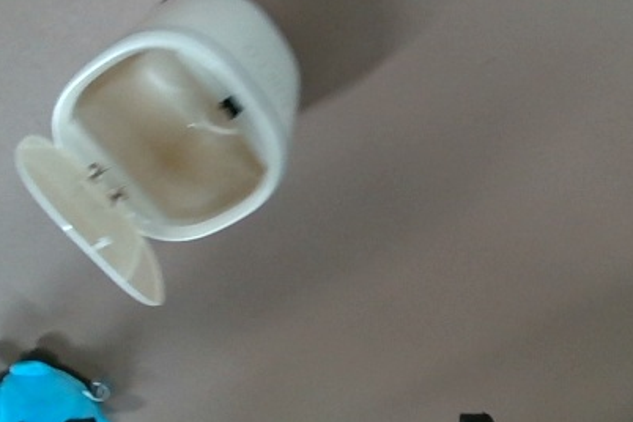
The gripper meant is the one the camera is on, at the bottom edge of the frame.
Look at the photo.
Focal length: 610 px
Q1. How far ahead, along the approach direction, is the trash can at (183, 122) from the gripper fingers? Reply in plain English.
A1. That'd be 29.2 cm.

Q2. gripper has to go right for the trash can at (183, 122)? Return a boolean.
A2. false

